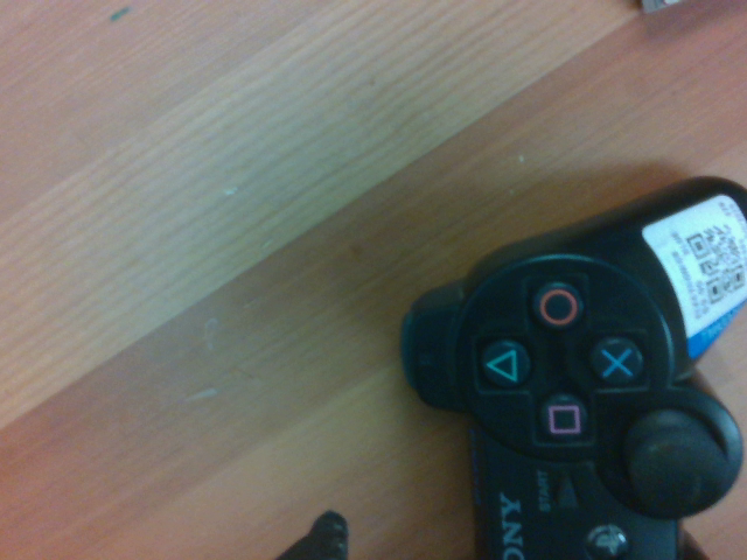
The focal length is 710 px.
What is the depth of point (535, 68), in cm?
16.5
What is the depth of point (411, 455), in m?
0.180
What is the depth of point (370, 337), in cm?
17.4
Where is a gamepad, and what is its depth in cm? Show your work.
Location: (585, 398)
Endpoints: (404, 368), (691, 368)
Size in the image = 691 - 404 = 287 px
True size ≈ 5.7 cm
Distance from the camera = focal length × true size / size in the image = 710 × 5.7 / 287 = 14.1 cm
